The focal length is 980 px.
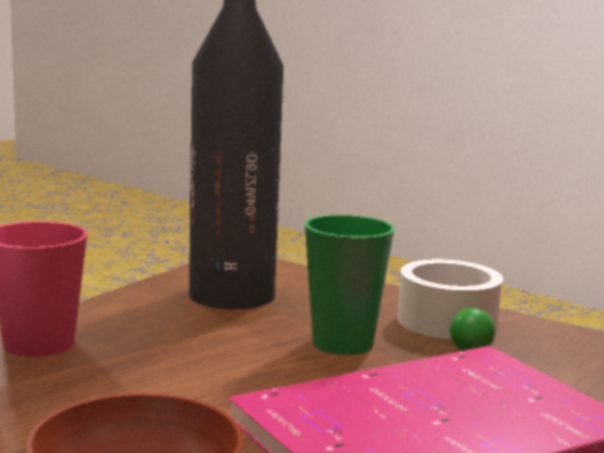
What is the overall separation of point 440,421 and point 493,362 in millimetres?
130

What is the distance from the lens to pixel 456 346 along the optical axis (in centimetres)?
86.1

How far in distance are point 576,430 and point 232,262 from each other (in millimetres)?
377

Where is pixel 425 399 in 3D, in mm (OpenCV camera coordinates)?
(92, 129, 725)

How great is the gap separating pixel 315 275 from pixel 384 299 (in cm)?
18.4

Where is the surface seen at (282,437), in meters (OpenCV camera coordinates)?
(-0.013, 0.142, 0.655)

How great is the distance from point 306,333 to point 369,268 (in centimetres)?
11.0

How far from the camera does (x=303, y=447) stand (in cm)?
64.2

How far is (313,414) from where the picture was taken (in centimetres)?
69.2

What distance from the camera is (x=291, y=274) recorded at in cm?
107.0

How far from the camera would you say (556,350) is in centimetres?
88.1

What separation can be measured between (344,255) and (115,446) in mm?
267

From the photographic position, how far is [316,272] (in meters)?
0.83

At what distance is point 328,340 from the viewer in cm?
84.5

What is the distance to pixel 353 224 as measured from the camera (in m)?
0.88

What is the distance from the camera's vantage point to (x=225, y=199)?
3.023 feet

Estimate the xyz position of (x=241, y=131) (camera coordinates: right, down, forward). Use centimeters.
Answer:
(-5.6, -8.8, 90.6)
